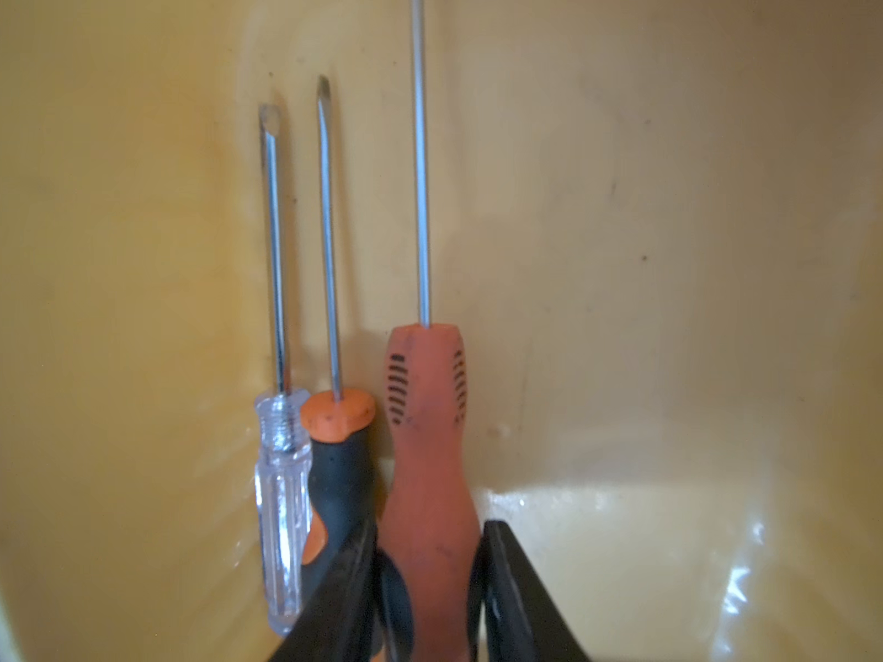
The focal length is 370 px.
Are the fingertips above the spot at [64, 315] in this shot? No
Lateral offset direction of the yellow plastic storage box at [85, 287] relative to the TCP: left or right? Left
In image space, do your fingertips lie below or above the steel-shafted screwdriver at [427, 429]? Below
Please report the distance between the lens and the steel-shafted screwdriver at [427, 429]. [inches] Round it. Approx. 3 inches
